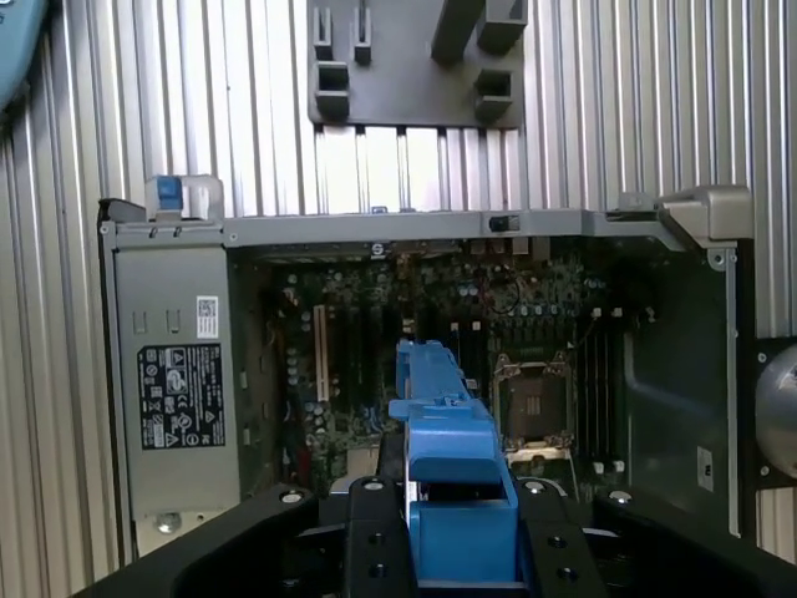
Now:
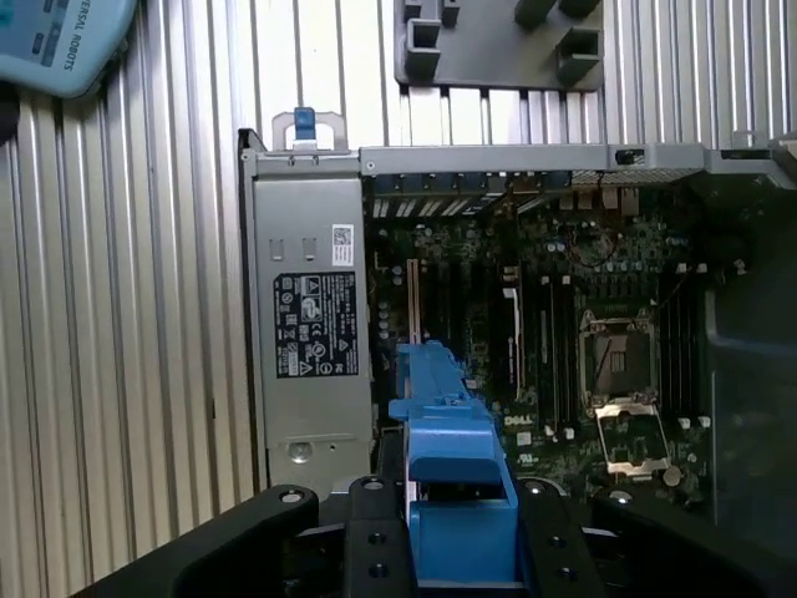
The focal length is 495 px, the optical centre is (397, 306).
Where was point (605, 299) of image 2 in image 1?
[520, 343]
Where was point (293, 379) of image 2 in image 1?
[159, 450]
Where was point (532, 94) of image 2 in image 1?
[450, 131]
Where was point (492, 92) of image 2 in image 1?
[409, 130]
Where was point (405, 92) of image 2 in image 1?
[320, 131]
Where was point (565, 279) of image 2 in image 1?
[475, 325]
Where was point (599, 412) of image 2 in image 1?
[512, 457]
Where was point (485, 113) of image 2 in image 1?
[402, 152]
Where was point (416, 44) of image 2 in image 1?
[322, 87]
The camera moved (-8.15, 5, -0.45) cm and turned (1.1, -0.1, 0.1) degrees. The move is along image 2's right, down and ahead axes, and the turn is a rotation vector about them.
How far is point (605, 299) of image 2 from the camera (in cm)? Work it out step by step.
In image 1: (520, 343)
Lens distortion: small
With the camera's turn undone = (520, 343) rotated by (-1.1, 0.1, -0.1) degrees = (521, 352)
Disparity in x = 521 − 605 = -84 px
Pixels from centre = 521 − 397 = 124 px
Depth = (focal length × move right − pixels from centre × move ahead) ÷ disparity = (495 × (-8.15) − 124 × (-0.45)) ÷ (-84) = (-4034.25 − (-55.8)) ÷ (-84) = -3978.45 ÷ (-84) = 47.4 cm
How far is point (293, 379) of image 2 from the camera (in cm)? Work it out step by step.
In image 1: (159, 450)
Lens distortion: small
With the camera's turn undone = (159, 450) rotated by (-1.1, 0.1, -0.1) degrees = (159, 461)
Disparity in x = 159 − 293 = -134 px
Pixels from centre = 159 − 397 = -238 px
Depth = (focal length × move right − pixels from centre × move ahead) ÷ disparity = (495 × (-8.15) − (-238) × (-0.45)) ÷ (-134) = (-4034.25 − 107.1) ÷ (-134) = -4141.35 ÷ (-134) = 30.9 cm
